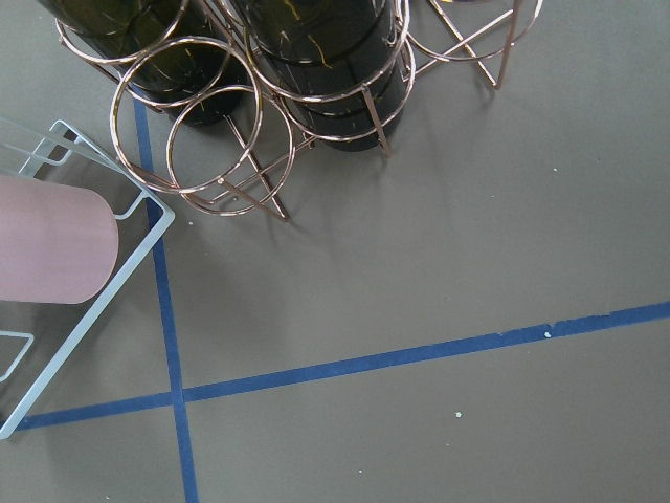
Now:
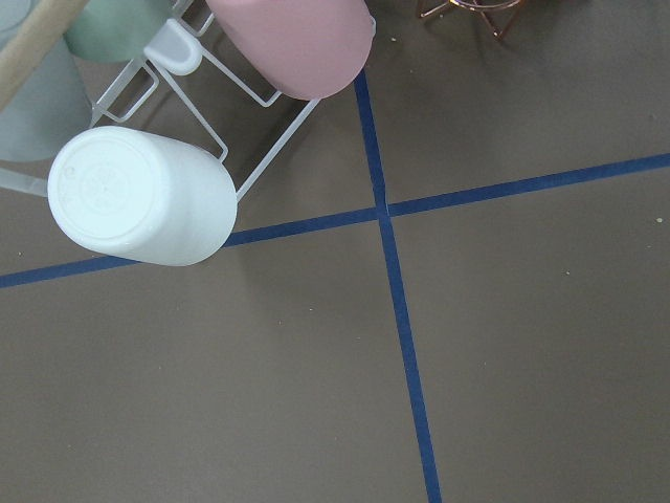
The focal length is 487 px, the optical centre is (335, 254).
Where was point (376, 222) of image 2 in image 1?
[171, 408]
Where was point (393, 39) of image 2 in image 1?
[190, 223]
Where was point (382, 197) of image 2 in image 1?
[178, 381]
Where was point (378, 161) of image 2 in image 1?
[175, 345]
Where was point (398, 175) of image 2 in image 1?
[192, 359]
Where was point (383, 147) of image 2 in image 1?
[180, 330]
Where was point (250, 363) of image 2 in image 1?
out of view
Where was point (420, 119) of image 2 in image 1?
[214, 302]
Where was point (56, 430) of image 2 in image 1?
out of view
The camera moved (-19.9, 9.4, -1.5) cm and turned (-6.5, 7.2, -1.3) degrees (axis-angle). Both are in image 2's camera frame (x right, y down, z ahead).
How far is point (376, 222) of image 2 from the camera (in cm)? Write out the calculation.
In image 1: (171, 408)
Lens distortion: small
Corrected for the turn = (171, 408) rotated by (6.5, -7.2, 1.3) degrees = (102, 351)
Disparity in x = 102 − 376 = -274 px
Pixels from centre = 102 − 335 = -233 px
Depth = (focal length × move right − pixels from centre × move ahead) / disparity = (487 × (-19.9) − (-233) × (-1.5)) / (-274) = (-9691.3 − 349.5) / (-274) = -10040.8 / (-274) = 36.6 cm
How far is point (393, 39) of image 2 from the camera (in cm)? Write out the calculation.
In image 1: (190, 223)
Lens distortion: small
Corrected for the turn = (190, 223) rotated by (6.5, -7.2, 1.3) degrees = (119, 160)
Disparity in x = 119 − 393 = -274 px
Pixels from centre = 119 − 335 = -216 px
Depth = (focal length × move right − pixels from centre × move ahead) / disparity = (487 × (-19.9) − (-216) × (-1.5)) / (-274) = (-9691.3 − 324) / (-274) = -10015.3 / (-274) = 36.6 cm
